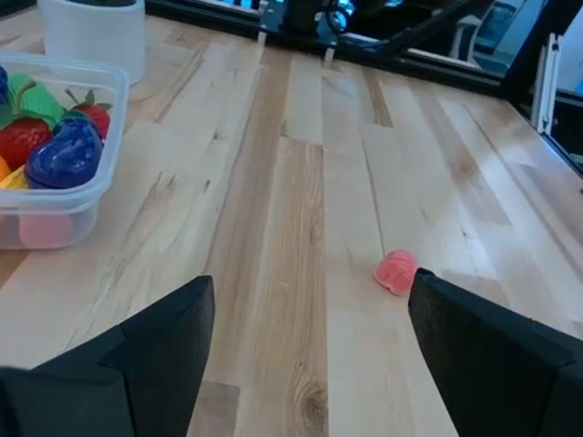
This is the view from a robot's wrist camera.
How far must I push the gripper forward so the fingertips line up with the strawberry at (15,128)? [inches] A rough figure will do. 5 inches.
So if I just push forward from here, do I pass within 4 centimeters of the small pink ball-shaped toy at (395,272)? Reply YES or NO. NO.
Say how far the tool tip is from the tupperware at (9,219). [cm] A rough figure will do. 17 centimeters.
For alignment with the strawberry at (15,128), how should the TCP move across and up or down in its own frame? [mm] Left 156 millimeters, up 30 millimeters.
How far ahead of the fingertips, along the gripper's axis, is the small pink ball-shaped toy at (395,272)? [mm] 132 millimeters.
